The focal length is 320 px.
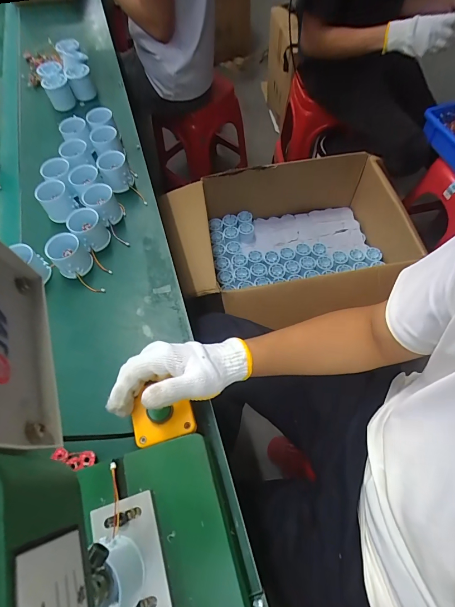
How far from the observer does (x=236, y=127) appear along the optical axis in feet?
4.79

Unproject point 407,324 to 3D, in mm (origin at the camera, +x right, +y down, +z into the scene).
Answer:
(213, 25, 374)

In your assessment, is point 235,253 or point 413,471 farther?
point 235,253

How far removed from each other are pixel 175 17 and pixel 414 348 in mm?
1087

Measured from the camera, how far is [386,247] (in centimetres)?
116.1

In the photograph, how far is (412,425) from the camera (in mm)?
370

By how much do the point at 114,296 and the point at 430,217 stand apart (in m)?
1.46

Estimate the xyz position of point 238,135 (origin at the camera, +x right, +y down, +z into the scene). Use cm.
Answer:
(5.2, -81.1, 152.4)

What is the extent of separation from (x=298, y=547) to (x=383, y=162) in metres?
1.08

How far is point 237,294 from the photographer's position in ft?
2.71

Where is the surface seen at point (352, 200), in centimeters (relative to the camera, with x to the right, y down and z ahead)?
(47.7, -39.4, 120.4)

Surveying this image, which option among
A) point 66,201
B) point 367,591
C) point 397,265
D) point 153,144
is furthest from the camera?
point 153,144

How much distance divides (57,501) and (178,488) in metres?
0.25

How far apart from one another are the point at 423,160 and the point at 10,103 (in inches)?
47.65

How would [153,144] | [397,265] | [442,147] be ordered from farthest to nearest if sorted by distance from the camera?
[153,144]
[442,147]
[397,265]

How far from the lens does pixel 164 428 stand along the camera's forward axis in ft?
1.16

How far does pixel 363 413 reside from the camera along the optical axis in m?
0.52

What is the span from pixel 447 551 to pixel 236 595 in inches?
8.81

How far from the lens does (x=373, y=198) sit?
44.19 inches

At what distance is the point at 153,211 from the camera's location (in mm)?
590

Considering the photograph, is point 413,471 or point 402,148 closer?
point 413,471

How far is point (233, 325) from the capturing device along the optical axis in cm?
63.5

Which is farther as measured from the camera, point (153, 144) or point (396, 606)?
point (153, 144)
